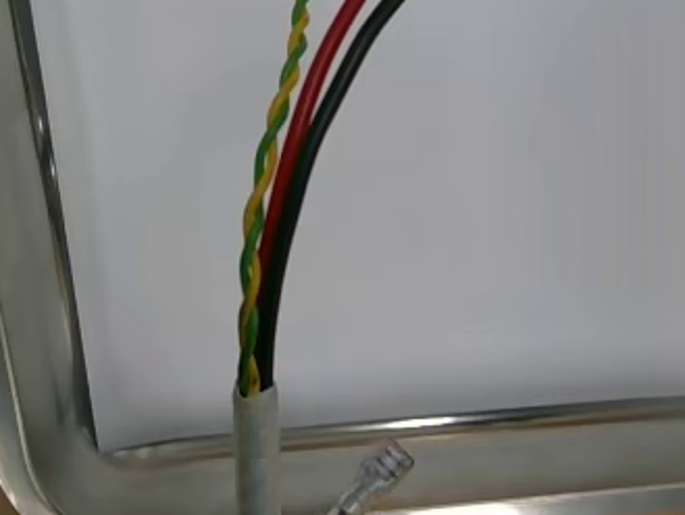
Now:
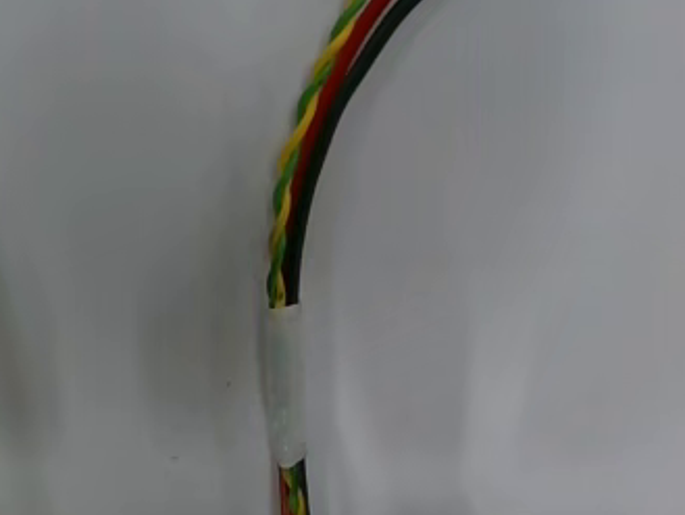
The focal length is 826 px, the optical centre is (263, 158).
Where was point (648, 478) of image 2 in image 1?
[407, 185]
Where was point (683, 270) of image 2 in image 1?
[413, 71]
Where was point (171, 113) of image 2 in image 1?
out of view
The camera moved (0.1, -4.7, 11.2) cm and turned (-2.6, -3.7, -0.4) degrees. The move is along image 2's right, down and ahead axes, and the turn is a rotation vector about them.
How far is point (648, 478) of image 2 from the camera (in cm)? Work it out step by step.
Match in image 1: (407, 185)
Lens distortion: small
Without the rotation = (407, 185) rotated by (2.6, 3.7, 0.4) degrees = (463, 149)
Parallax in y = 149 - 478 = -329 px
Pixels from centre = 149 - 158 = -9 px
Depth = (focal length * move down - pixels from centre * move ahead) / parallax = (826 * (-4.7) - (-9) * 11.2) / (-329) = (-3882.2 - (-100.8)) / (-329) = -3781.4 / (-329) = 11.5 cm
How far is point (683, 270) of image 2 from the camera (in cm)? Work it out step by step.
Match in image 1: (413, 71)
Lens distortion: small
Without the rotation = (413, 71) rotated by (2.6, 3.7, 0.4) degrees = (471, 33)
Parallax in y = 33 - 270 = -237 px
Pixels from centre = 33 - 158 = -125 px
Depth = (focal length * move down - pixels from centre * move ahead) / parallax = (826 * (-4.7) - (-125) * 11.2) / (-237) = (-3882.2 - (-1400)) / (-237) = -2482.2 / (-237) = 10.5 cm
